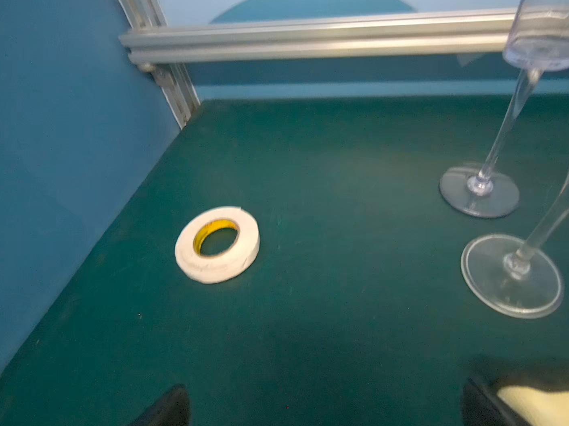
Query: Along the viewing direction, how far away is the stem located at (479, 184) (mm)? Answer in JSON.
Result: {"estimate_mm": 264}
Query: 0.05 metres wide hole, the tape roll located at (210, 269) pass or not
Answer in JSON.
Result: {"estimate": false}
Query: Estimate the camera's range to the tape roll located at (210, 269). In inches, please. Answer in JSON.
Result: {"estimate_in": 8.9}
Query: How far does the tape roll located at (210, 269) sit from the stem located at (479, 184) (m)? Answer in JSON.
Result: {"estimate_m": 0.259}
